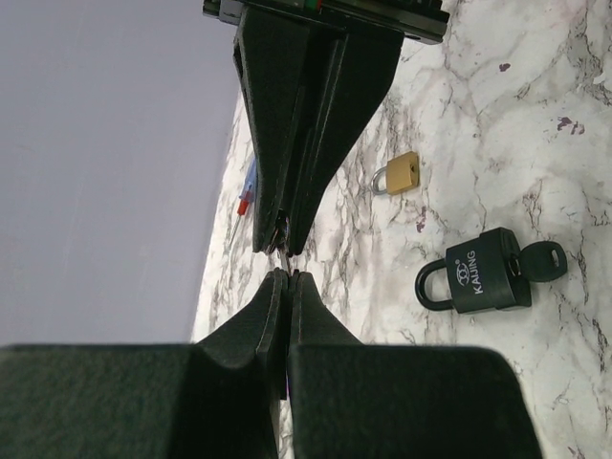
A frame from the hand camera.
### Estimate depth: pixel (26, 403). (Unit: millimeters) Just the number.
31

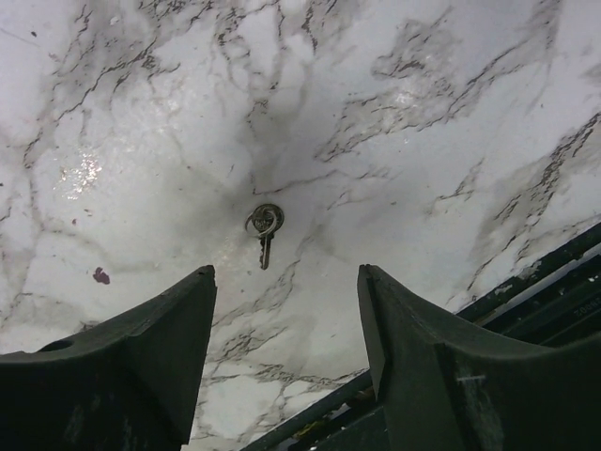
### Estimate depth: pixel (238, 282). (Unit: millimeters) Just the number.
185

